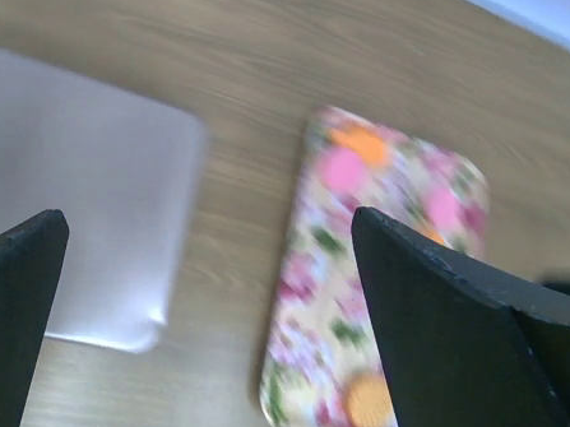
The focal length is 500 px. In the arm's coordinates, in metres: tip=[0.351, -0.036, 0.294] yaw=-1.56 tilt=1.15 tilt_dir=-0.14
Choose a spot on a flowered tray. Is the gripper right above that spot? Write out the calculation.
Flowered tray: at (324, 388)
Spot straight below the gripper: (108, 260)
Error right in the picture: about 0.203 m
Error up in the picture: about -0.111 m
Picture right, in the arm's axes = (cos(yaw), sin(yaw)) = (cos(-1.56), sin(-1.56)) = (0.011, -1.000)
Picture up, in the arm's axes = (-sin(yaw), cos(yaw)) = (1.000, 0.011)
Move = error right * picture right + error up * picture up = 0.203 * (0.011, -1.000) + (-0.111) * (1.000, 0.011) = (-0.109, -0.204) m
New position = tip + move = (0.351, -0.036) + (-0.109, -0.204) = (0.242, -0.240) m
Distance to move = sqrt((-0.109)^2 + (-0.204)^2) = 0.231 m
Lined up (within 0.02 m)? 0.231 >= 0.02, so no
